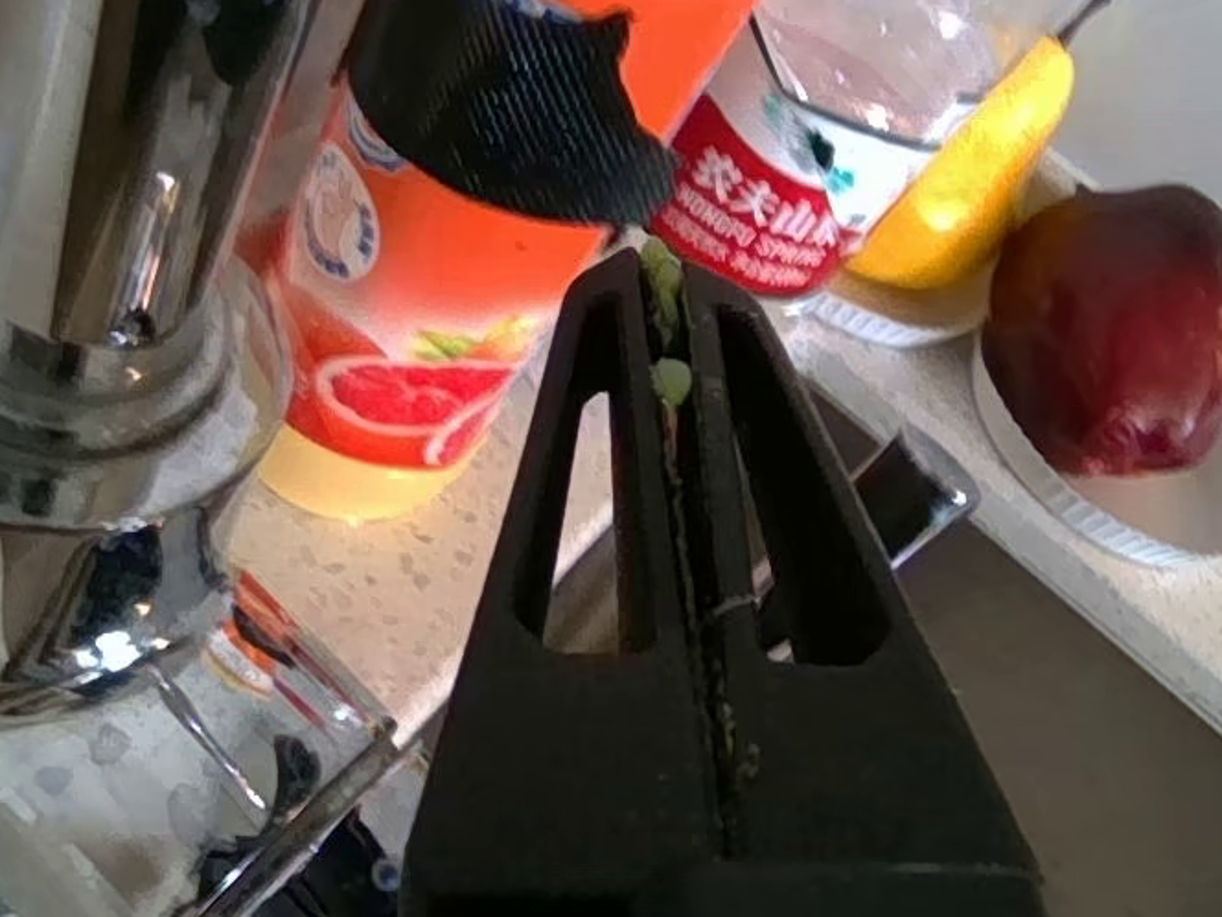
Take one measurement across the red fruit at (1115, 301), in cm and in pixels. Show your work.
Real span ≈ 8.5 cm
Edges: (1107, 192), (1130, 474)
Span in pixels = √((1130 - 1107)² + (474 - 192)²) = 283 px
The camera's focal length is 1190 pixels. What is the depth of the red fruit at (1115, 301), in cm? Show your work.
Distance from the camera = focal length × real span / span in pixels = 1190 × 8.5 / 283 = 35.7 cm
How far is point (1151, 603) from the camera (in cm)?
35.4
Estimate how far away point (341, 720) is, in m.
0.14
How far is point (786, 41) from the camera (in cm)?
22.3
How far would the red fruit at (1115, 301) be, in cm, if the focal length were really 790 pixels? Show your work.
Distance from the camera = focal length × real span / span in pixels = 790 × 8.5 / 283 = 23.7 cm
